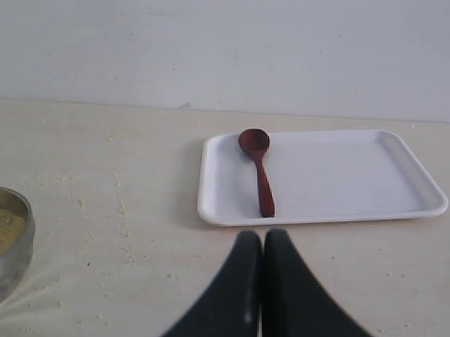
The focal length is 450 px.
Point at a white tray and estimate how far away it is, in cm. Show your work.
Pixel: (342, 174)
Endpoints: (200, 181), (428, 173)
Apparent size = √((428 - 200)² + (181 - 173)²) = 228 px
Physical size ≈ 26.3 cm
Distance from the camera = focal length · physical size / apparent size = 450 · 26.3 / 228 = 51.9 cm
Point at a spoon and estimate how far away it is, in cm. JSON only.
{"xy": [253, 140], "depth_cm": 59.5}
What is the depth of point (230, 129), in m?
0.656
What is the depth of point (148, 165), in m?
0.565
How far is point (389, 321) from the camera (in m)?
0.356
